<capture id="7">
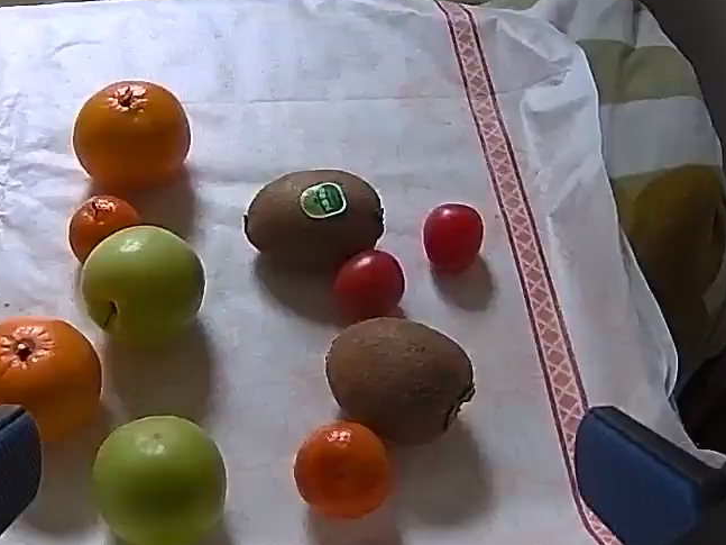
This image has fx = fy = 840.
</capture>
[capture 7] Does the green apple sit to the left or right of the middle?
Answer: Left.
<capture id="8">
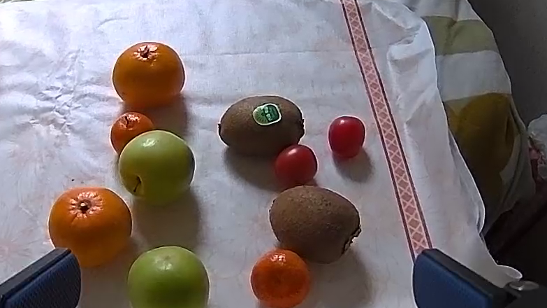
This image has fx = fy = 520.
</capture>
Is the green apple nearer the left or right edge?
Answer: Left.
